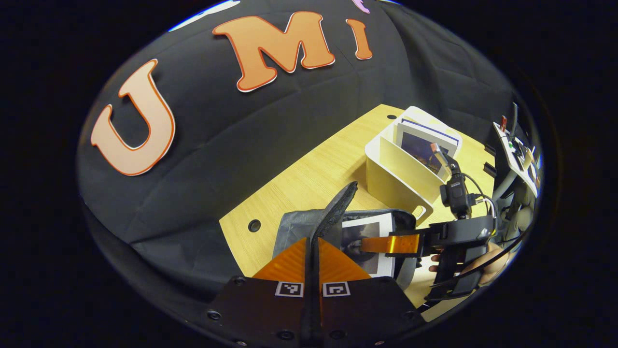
pixel (x=297, y=108) rearward offset from pixel (x=297, y=61): 5.6 inches.
deeper object, pixel (x=385, y=123) vs pixel (x=284, y=280): Pixel (x=385, y=123).
pixel (x=253, y=164) distance from lens: 20.5 inches.
front-most of pixel (x=333, y=150), pixel (x=325, y=188): Pixel (x=325, y=188).
